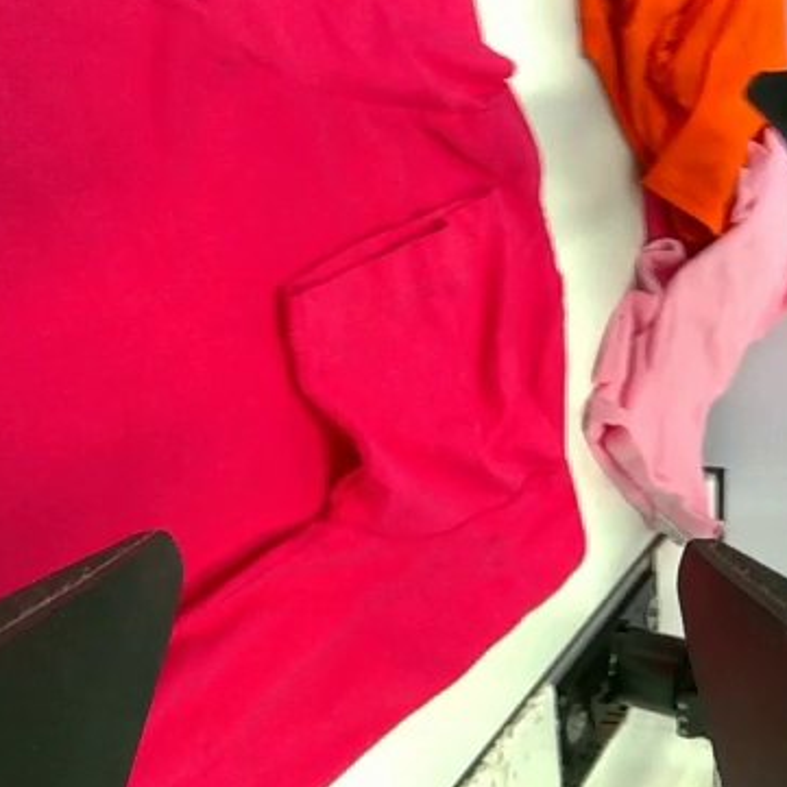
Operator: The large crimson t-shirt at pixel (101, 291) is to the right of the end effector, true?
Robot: nope
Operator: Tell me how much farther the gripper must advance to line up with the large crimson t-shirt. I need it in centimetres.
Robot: 12.3 cm
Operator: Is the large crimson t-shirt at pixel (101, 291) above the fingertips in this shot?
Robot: yep
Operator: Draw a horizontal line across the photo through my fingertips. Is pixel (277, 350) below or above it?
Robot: above
